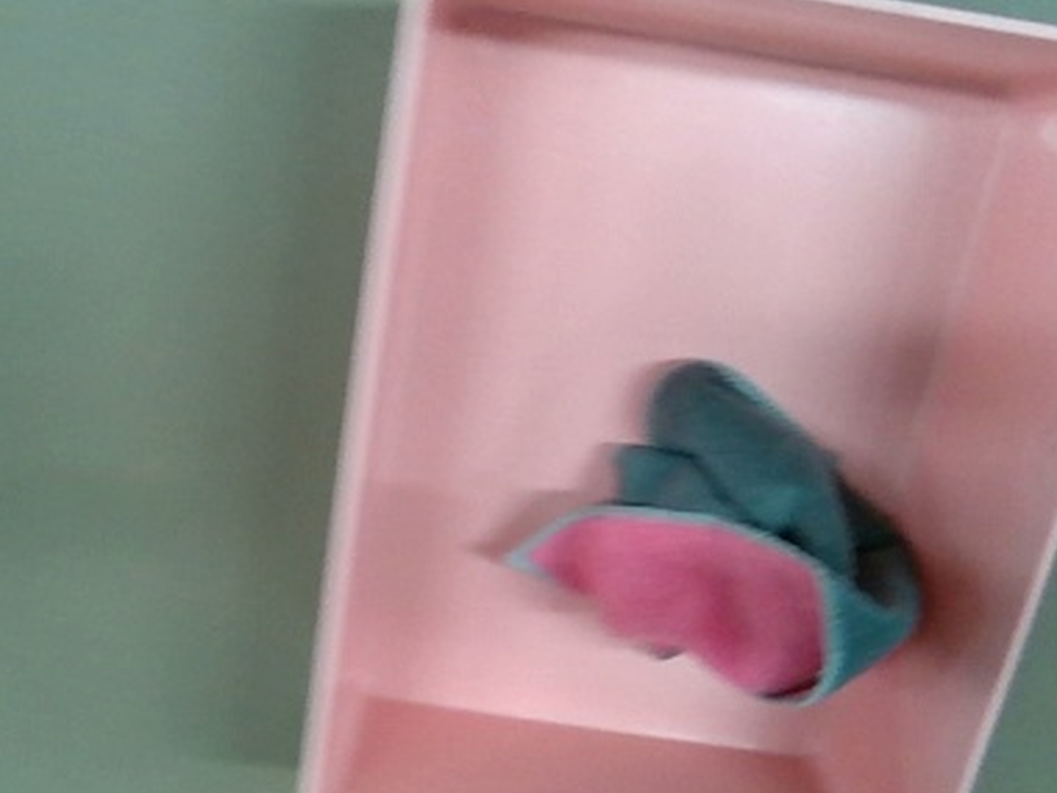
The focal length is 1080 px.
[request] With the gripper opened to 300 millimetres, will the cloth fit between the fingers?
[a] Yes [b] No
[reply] [a]
